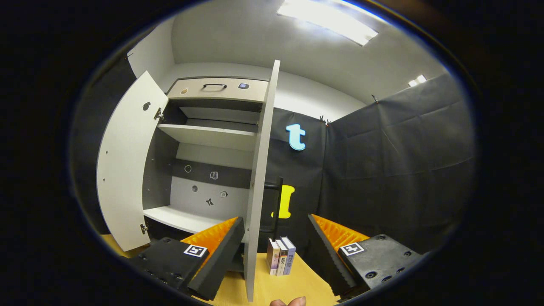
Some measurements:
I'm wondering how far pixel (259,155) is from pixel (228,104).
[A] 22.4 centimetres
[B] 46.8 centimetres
B
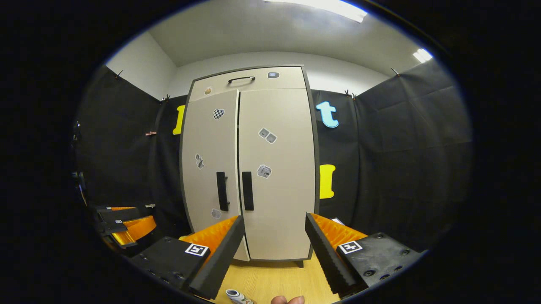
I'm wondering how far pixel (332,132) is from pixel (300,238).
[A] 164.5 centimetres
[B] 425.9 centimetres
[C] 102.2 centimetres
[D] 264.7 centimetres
C
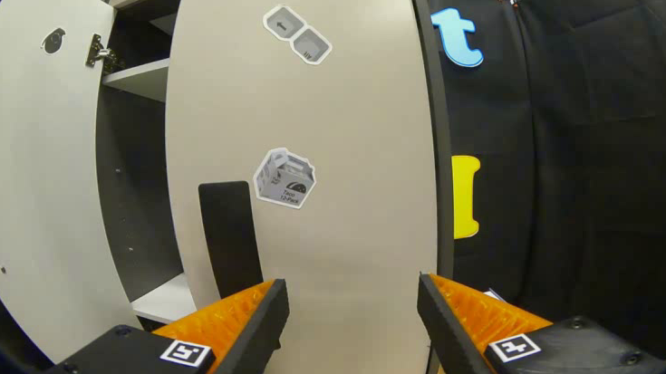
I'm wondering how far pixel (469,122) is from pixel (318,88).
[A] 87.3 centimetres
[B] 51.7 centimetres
A
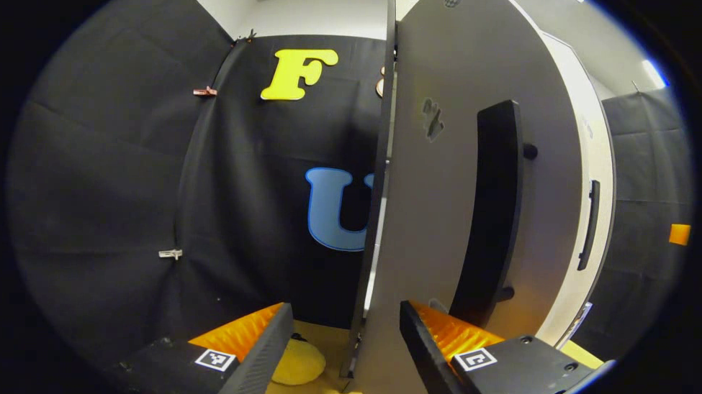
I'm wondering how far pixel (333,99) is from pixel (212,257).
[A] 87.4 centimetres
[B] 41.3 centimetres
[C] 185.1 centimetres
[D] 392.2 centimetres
A
